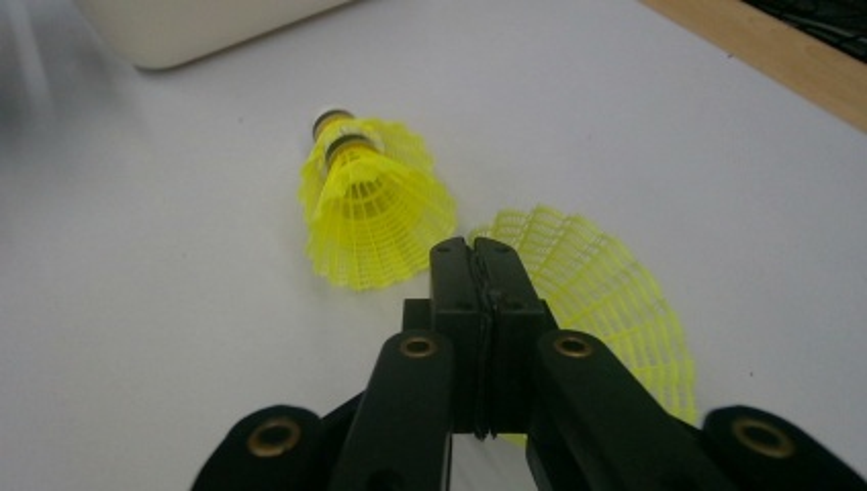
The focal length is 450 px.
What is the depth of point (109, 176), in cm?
25.1
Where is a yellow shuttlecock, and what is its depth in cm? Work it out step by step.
Pixel: (377, 201)
Edges: (358, 289), (395, 123)
Span in pixels = √((395 − 358)² + (289 − 123)²) = 170 px
Real span ≈ 7.6 cm
Distance from the camera = focal length × real span / span in pixels = 450 × 7.6 / 170 = 20.1 cm
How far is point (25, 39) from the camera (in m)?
0.324
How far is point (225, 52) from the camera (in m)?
0.310
